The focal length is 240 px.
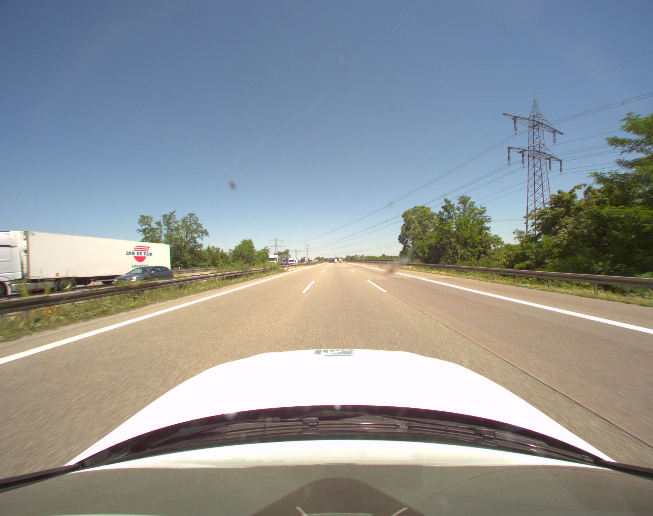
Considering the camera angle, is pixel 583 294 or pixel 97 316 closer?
pixel 97 316

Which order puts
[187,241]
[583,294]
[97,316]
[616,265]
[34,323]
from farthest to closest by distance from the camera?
1. [187,241]
2. [616,265]
3. [583,294]
4. [97,316]
5. [34,323]

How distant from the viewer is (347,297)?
9783mm

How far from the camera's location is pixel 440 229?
32370mm

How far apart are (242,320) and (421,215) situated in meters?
53.7

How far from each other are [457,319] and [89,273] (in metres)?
25.9

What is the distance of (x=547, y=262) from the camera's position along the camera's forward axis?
16059 mm

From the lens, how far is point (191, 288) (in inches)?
497

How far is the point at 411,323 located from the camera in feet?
19.0

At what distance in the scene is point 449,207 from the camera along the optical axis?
32.0 meters

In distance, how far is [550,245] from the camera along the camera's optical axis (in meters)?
16.7

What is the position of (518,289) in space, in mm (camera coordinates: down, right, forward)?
(1461, 8446, 11028)

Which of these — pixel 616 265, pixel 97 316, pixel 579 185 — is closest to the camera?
pixel 97 316

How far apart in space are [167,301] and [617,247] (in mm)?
21256

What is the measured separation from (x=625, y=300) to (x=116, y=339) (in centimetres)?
1372

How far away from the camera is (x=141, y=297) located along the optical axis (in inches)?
383

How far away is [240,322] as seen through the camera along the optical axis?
605 cm

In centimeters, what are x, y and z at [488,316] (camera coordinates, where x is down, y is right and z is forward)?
(151, 401, 624)

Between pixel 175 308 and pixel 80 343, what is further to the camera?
pixel 175 308

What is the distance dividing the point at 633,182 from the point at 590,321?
12.1 metres

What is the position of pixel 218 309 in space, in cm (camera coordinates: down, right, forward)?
(165, -356, 774)

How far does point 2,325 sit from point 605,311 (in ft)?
51.4

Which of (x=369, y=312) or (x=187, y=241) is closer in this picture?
(x=369, y=312)
